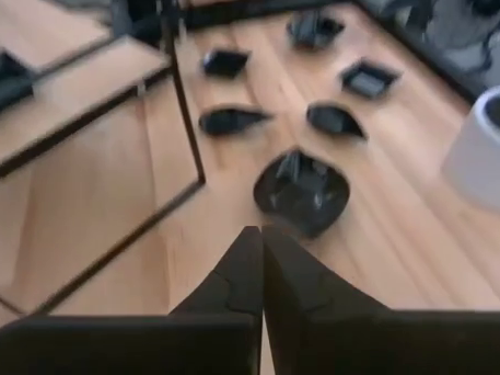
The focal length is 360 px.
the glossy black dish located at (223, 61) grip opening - 0.063 m
